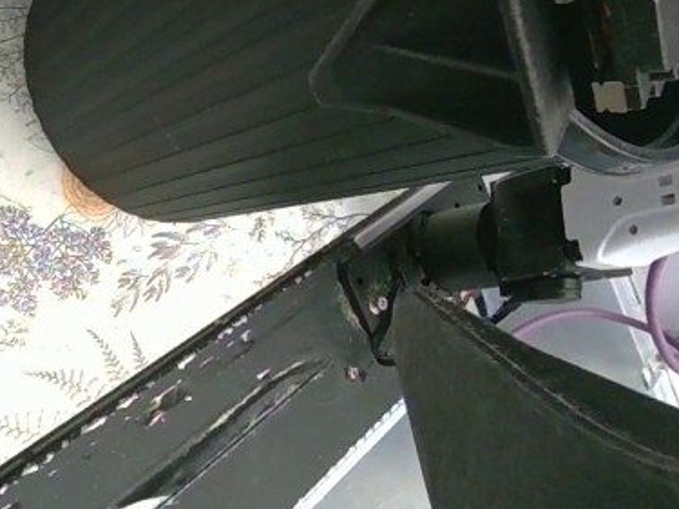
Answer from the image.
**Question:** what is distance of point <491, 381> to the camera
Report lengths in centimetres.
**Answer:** 11.1

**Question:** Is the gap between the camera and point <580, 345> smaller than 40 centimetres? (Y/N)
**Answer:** N

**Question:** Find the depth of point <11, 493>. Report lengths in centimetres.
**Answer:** 37.0

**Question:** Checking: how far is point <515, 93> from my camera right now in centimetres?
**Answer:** 21.3

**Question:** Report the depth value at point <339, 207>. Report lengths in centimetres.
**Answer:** 57.9

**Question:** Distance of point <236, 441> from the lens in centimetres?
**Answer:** 47.7

